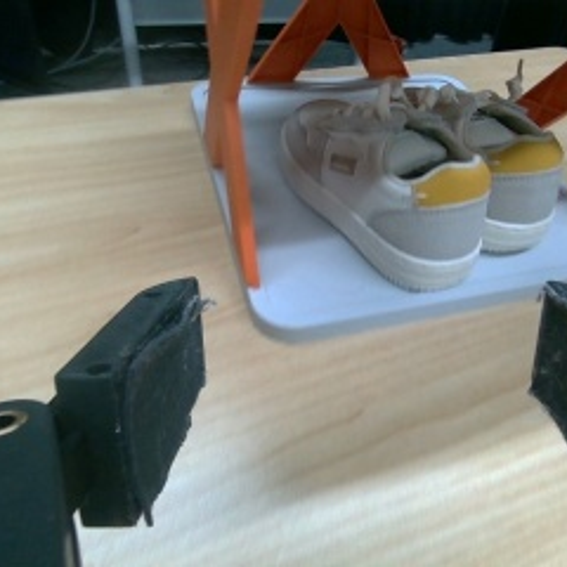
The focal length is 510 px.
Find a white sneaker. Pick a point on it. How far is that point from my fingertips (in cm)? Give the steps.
Where the fingertips would meet: pixel (365, 317), depth: about 11.4 cm
White sneaker: pixel (381, 171), depth: about 25.8 cm
Forward = object depth - fingertip depth = 25.8 - 11.4 = 14.4 cm
Right of the fingertips: about 2.0 cm
Down from the fingertips: about -6.4 cm
Distance = sqrt(forward^2 + right^2 + down^2) = sqrt(14.4^2 + 2.0^2 + (-6.4)^2) = 15.9 cm
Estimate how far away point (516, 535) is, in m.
0.20
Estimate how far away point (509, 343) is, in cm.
27.3
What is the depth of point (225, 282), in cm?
28.0
